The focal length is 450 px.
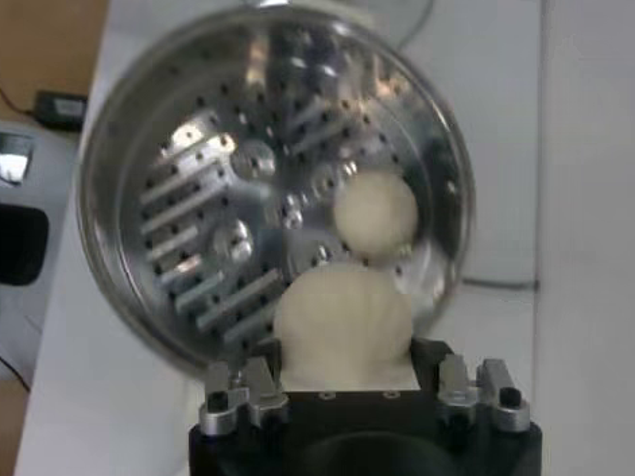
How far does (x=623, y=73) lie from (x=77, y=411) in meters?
0.771

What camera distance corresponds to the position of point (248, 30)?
1.204ft

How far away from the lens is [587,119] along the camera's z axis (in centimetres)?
54.2

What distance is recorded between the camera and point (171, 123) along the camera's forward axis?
0.402 metres

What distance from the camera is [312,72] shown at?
424mm

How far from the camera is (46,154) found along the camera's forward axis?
3.403 feet

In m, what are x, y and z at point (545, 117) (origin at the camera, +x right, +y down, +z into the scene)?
(0.312, -0.164, 0.600)

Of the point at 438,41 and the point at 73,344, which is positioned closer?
the point at 73,344

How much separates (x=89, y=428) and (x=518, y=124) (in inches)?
25.68

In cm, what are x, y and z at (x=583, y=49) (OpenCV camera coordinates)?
(34.0, -24.1, 56.0)

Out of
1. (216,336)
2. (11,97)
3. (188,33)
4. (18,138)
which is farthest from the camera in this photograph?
(11,97)

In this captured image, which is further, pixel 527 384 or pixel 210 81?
pixel 527 384

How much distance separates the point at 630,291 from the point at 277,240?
16.75 inches

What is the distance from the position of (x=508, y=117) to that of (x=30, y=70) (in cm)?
131.5

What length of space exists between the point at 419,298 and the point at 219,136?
0.744ft

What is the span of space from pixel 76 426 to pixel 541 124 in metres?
0.690

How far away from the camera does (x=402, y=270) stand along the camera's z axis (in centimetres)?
39.5

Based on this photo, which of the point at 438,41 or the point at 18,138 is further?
the point at 18,138

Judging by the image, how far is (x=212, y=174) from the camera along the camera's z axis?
0.397m

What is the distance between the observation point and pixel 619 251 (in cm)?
51.9

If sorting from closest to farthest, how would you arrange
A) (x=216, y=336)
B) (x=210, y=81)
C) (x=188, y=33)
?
1. (x=188, y=33)
2. (x=216, y=336)
3. (x=210, y=81)

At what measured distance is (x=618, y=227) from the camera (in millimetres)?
523

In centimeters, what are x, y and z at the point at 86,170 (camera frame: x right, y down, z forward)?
(-16.4, -4.8, 31.9)
